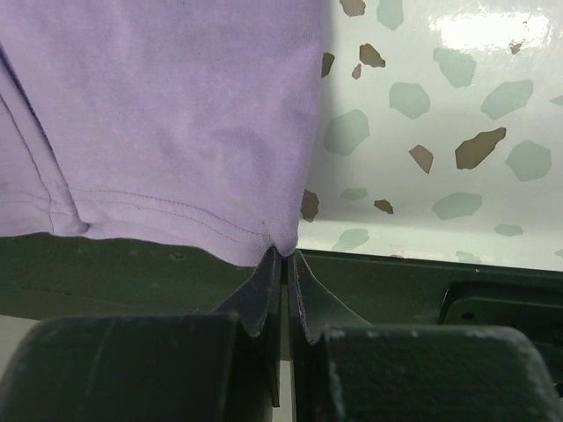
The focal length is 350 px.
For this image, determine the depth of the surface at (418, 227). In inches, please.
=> 6.3 in
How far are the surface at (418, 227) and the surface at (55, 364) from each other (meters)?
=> 0.153 m
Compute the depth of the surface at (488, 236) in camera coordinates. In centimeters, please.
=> 15.6 cm
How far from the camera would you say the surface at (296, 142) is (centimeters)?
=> 13.2 cm
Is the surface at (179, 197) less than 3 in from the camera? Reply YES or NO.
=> NO
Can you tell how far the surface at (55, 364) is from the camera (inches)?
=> 1.2 in
